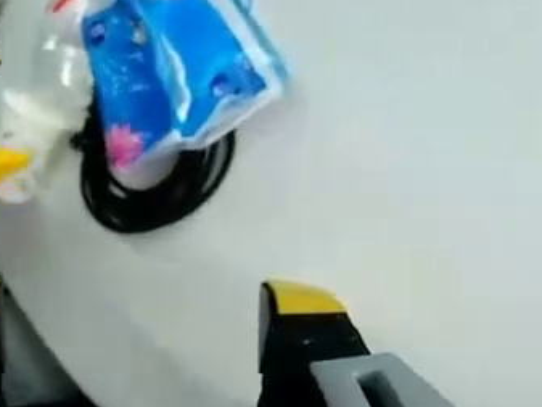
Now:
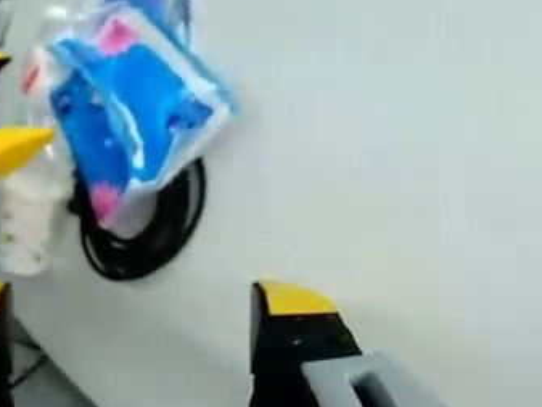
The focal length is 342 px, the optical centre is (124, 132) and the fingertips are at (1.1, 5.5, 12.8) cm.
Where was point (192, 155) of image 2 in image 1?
[237, 122]
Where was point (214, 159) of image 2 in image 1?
[251, 129]
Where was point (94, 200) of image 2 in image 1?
[108, 141]
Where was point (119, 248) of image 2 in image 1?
[120, 196]
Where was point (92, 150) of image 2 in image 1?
[119, 89]
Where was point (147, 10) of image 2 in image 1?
out of view
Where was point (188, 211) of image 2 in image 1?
[209, 175]
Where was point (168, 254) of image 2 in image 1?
[174, 215]
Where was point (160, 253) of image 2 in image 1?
[168, 211]
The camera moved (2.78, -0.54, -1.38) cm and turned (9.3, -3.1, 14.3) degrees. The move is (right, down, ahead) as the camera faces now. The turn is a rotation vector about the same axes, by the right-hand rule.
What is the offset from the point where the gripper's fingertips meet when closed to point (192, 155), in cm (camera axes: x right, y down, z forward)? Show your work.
Same point in image 1: (237, 122)
Lens distortion: small
With the camera's turn undone = (237, 122) rotated by (-9.3, 3.1, -14.3) degrees = (259, 147)
Parallax in x = 259 - 192 = 67 px
Pixels from centre = 259 - 124 = 135 px
Depth = (focal length * move right - pixels from centre * move ahead) / parallax = (342 * 2.78 - 135 * (-1.38)) / 67 = (950.76 - (-186.3)) / 67 = 1137.06 / 67 = 17.0 cm
Right of the camera = (x - centre x) * depth / focal length = (192 - 124) * 17.0 / 342 = 3.4 cm
Down from the camera = (y - centre y) * depth / focal length = (155 - 132) * 17.0 / 342 = 1.1 cm
Offset = (right, down, depth) - fingertips = (3.4, 1.1, 17.0) - (1.1, 5.5, 12.8) = (2.3, -4.4, 4.2) cm
Is that point where the fingertips would close? no
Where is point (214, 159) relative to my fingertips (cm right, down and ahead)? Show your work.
Same point in image 1: (251, 129)
Lens distortion: small
With the camera's turn undone = (251, 129) rotated by (-9.3, 3.1, -14.3) degrees = (275, 150)
Parallax in x = 275 - 214 = 61 px
Pixels from centre = 275 - 124 = 151 px
Depth = (focal length * move right - pixels from centre * move ahead) / parallax = (342 * 2.78 - 151 * (-1.38)) / 61 = (950.76 - (-208.38)) / 61 = 1159.14 / 61 = 19.0 cm
Right of the camera: about 5.2 cm
Down from the camera: about 1.5 cm
Offset = (right, down, depth) - fingertips = (5.2, 1.5, 19.0) - (1.1, 5.5, 12.8) = (4.1, -4.0, 6.2) cm
Is that point where the fingertips would close? no
